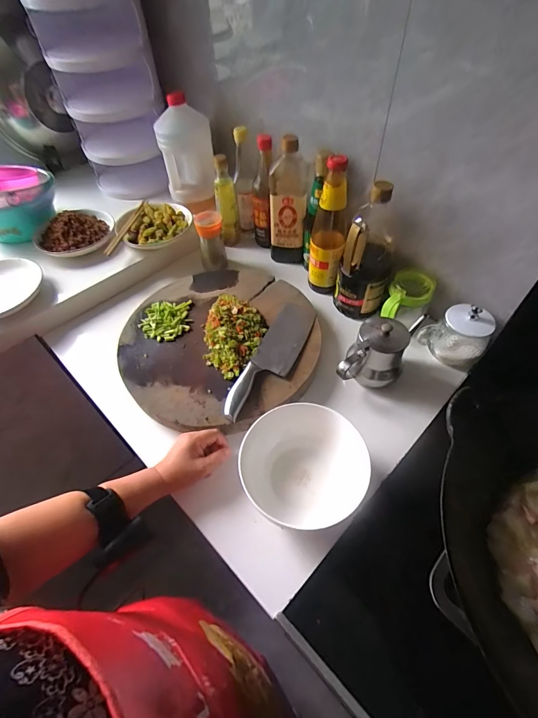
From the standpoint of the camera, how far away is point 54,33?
2.476 feet

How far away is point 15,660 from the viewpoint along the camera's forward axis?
8.21 inches

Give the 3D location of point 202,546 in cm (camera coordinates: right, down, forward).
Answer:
(-24.1, 67.8, 127.8)

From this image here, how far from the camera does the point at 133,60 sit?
764mm

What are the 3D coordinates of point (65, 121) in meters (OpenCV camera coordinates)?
(-0.560, -0.655, 0.975)

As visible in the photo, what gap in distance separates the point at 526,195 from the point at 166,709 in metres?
0.71

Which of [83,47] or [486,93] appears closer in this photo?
[486,93]

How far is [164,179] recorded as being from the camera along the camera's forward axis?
3.343 feet

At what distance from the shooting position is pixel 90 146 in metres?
0.97

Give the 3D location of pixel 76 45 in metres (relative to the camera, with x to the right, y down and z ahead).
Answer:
(-0.434, -0.708, 0.800)

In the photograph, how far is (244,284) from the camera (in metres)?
0.77

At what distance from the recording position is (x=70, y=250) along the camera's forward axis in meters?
0.80

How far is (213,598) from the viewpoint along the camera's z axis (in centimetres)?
116.3

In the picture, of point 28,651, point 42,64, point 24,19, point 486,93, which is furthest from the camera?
point 42,64

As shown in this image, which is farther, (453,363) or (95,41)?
(95,41)

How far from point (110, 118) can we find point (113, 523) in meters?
0.90

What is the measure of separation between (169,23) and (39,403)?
859mm

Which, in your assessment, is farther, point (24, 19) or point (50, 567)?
point (24, 19)

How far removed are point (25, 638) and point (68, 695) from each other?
0.04 m

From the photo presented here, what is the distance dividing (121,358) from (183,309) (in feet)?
0.51

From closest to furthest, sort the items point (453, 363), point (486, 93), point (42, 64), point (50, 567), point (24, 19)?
point (50, 567) → point (486, 93) → point (453, 363) → point (24, 19) → point (42, 64)

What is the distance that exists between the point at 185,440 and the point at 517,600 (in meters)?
0.43

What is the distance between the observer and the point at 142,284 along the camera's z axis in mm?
833
